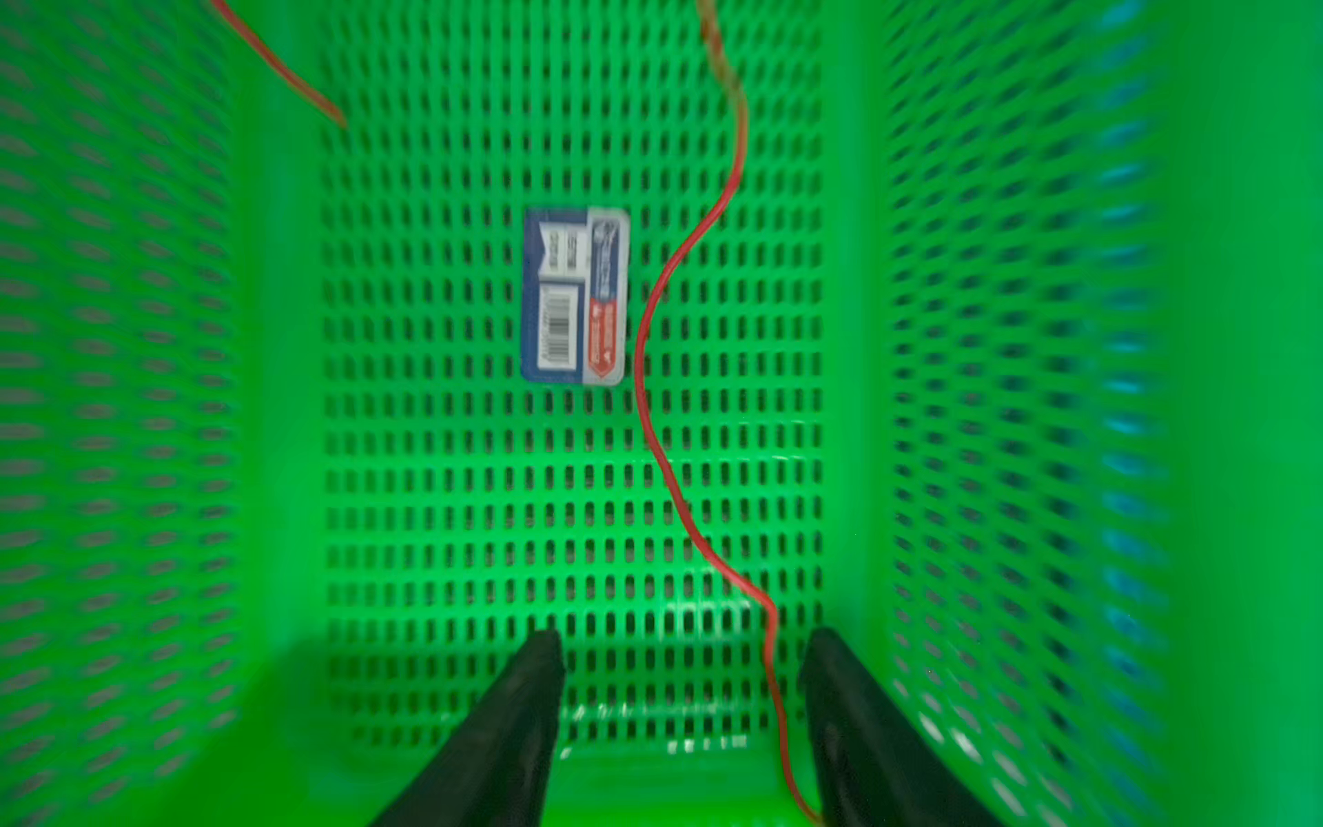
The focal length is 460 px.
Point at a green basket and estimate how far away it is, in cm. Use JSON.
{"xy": [985, 377], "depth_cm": 11.3}
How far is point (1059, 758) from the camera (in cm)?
9.7
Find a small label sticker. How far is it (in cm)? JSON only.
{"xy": [576, 242], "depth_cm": 15.1}
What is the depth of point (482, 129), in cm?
15.0
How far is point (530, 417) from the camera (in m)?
0.151
